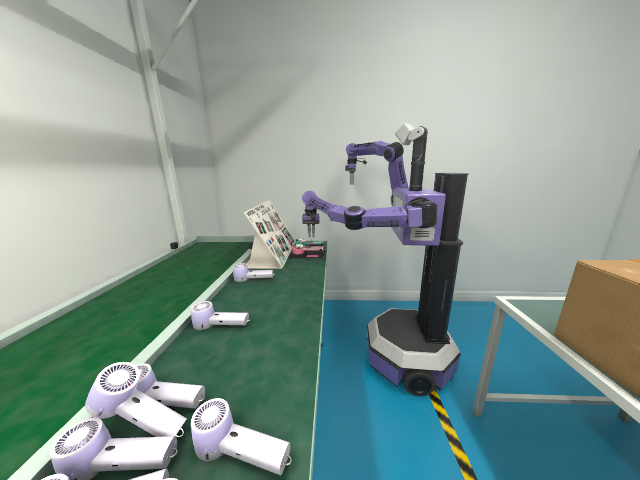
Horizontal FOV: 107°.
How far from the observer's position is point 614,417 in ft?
3.761

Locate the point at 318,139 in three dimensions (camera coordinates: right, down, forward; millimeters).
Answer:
(-12, -785, 1839)

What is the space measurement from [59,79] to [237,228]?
134.0cm

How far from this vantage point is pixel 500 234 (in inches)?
77.86

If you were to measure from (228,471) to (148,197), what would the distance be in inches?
52.10

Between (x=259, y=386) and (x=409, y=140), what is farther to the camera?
(x=409, y=140)

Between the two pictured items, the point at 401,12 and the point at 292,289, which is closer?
the point at 292,289

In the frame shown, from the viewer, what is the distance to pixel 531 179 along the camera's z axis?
1.841m

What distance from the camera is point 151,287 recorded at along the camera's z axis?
0.938m

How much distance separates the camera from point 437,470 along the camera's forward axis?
961 mm

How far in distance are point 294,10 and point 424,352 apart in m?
2.311

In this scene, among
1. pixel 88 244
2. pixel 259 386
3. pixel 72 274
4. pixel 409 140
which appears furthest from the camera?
pixel 409 140

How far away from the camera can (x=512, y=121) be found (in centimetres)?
173.3

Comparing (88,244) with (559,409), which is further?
(559,409)

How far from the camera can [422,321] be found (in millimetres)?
1404

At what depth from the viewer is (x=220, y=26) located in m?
1.659

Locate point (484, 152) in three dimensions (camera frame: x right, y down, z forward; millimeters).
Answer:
(1259, -670, 1803)

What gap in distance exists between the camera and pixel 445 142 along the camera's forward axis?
1.797 metres

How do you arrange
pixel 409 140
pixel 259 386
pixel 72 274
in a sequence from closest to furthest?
pixel 259 386 → pixel 72 274 → pixel 409 140

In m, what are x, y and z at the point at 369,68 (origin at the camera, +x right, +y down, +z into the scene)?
(0.354, -1.227, 1.685)

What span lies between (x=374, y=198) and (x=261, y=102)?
1146 millimetres

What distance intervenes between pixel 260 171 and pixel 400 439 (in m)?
1.906

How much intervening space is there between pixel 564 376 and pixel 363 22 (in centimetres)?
255.6
